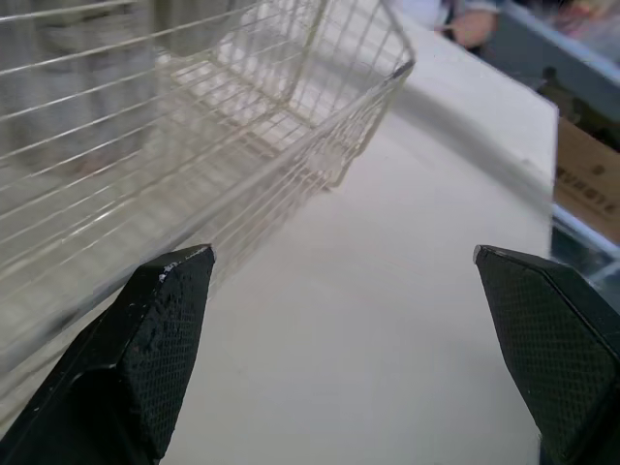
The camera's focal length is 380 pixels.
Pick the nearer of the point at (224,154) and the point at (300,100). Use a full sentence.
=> In the comparison between the point at (224,154) and the point at (300,100), the closer to the camera is the point at (224,154).
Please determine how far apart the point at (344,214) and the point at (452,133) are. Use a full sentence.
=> The point at (344,214) and the point at (452,133) are 22 cm apart.
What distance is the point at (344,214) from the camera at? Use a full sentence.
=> From the viewpoint of this photo, the point at (344,214) is 29 cm away.
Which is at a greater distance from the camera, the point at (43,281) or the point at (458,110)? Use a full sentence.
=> Seen from the camera, of the point at (43,281) and the point at (458,110) the further one is the point at (458,110).
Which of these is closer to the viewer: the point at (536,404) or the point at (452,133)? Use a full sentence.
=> Comparing the point at (536,404) with the point at (452,133), the nearer to the camera is the point at (536,404).
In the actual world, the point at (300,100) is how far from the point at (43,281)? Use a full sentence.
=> A string stretched from the point at (300,100) to the point at (43,281) would measure 26 cm.
